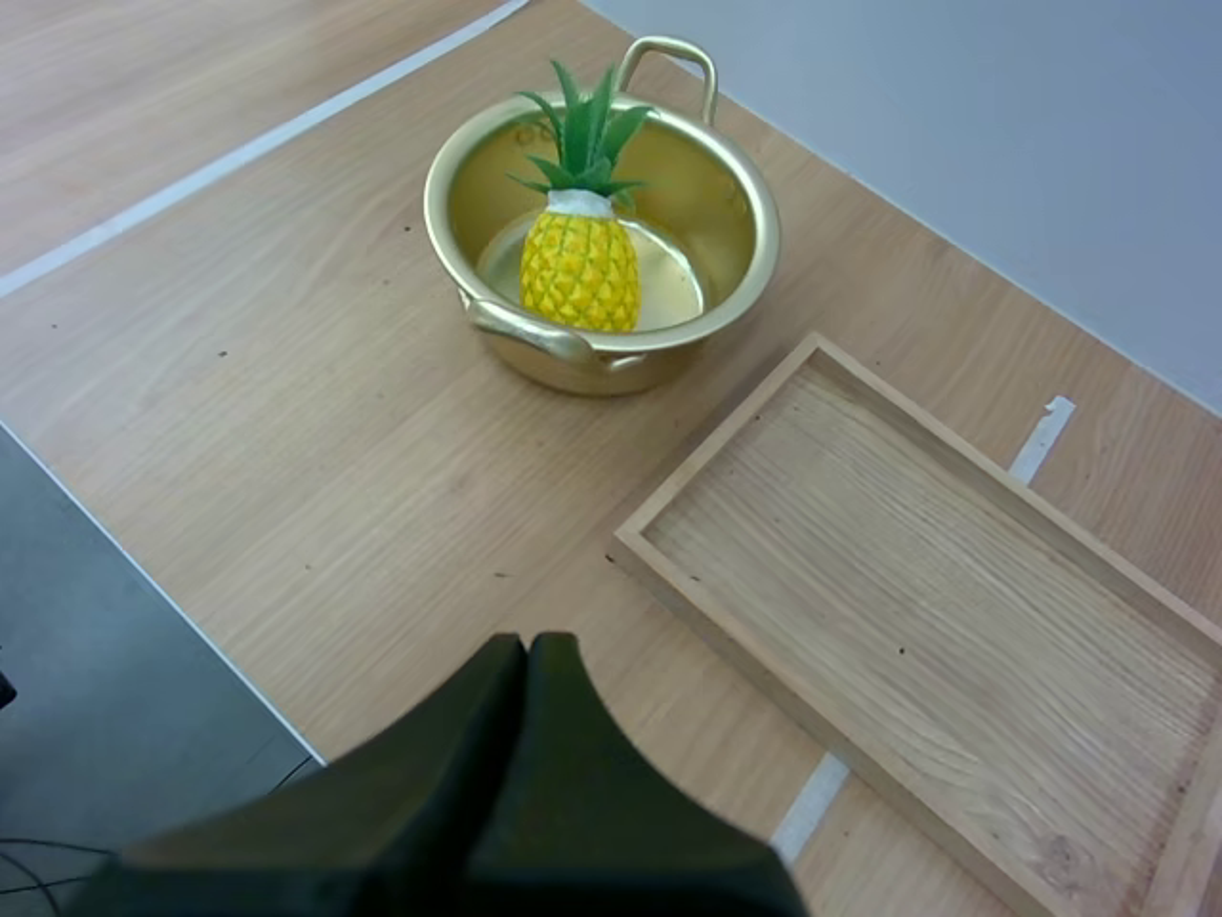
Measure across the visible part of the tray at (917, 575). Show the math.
Actual size ≈ 25.3 cm
Edge pixels: (723, 429), (1182, 826)
Size in pixels = √((1182 − 723)² + (826 − 429)²) = 607 px
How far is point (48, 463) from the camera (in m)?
0.327
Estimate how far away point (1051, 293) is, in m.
0.445
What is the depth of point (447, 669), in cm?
30.7
